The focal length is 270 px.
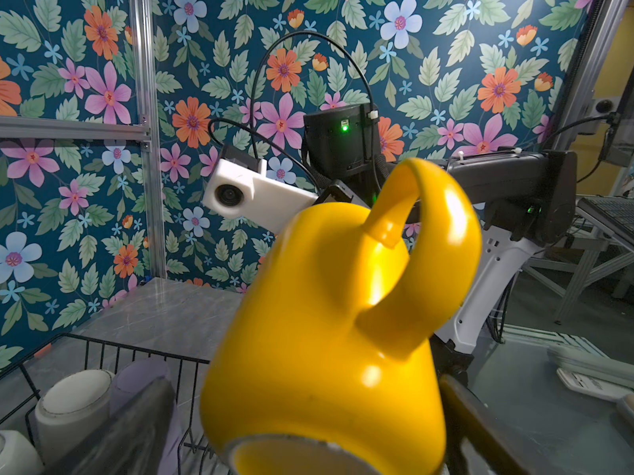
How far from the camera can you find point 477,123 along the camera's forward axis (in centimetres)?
67.9

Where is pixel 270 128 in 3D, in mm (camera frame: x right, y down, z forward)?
(-128, -272, 708)

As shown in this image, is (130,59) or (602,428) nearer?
(602,428)

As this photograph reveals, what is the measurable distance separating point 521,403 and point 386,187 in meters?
0.720

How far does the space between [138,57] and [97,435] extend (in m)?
0.849

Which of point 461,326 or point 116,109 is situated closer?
point 461,326

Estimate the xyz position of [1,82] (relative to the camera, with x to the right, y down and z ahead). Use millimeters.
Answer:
(-501, -232, 402)

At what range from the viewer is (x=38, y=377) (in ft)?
1.505

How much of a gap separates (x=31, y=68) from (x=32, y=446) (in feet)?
1.792

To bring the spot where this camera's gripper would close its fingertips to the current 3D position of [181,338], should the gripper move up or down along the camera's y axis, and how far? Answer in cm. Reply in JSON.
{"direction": "down", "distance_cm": 17.0}

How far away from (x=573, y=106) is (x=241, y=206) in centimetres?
81.7

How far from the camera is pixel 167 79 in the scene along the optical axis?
2.308 feet

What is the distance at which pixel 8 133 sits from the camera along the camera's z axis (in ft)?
1.313

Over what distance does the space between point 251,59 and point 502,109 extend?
0.634 meters

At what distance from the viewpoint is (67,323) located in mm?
563

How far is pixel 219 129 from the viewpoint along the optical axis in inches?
28.65

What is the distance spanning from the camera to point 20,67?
0.425 meters

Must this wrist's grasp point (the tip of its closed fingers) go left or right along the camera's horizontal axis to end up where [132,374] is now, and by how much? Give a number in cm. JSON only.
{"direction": "left", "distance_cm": 22.1}

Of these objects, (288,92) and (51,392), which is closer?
(51,392)

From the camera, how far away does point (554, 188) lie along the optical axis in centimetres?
36.2

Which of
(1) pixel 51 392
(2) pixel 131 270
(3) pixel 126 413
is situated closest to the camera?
(3) pixel 126 413

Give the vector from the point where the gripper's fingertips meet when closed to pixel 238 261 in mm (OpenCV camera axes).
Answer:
(-240, 20, 714)

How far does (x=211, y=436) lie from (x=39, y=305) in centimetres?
68.0

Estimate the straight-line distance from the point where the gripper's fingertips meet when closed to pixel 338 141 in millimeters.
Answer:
219

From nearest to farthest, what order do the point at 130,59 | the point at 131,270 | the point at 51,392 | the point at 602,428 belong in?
the point at 51,392, the point at 602,428, the point at 130,59, the point at 131,270

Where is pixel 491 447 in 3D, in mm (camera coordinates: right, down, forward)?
(43, 49, 68)

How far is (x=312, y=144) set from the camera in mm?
265
